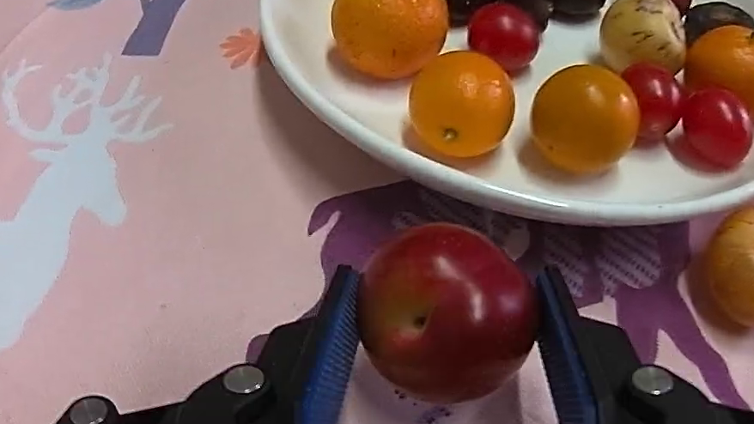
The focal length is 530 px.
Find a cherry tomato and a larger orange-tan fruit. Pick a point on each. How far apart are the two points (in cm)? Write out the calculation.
Cherry tomato: pixel (503, 33), depth ≈ 21.1 cm
Larger orange-tan fruit: pixel (389, 21), depth ≈ 19.2 cm
Gap across the image ≈ 4.5 cm
Depth gap = 21.1 - 19.2 = 1.9 cm
Straight-line distance = sqrt(gap across the image^2 + depth gap^2) = sqrt(4.5^2 + 1.9^2) = 4.9 cm
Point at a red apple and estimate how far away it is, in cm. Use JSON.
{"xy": [446, 307], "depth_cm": 10.0}
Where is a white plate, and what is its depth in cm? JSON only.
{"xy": [647, 187], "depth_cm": 18.4}
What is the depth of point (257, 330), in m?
0.146
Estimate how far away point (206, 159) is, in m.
0.190
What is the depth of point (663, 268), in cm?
17.2
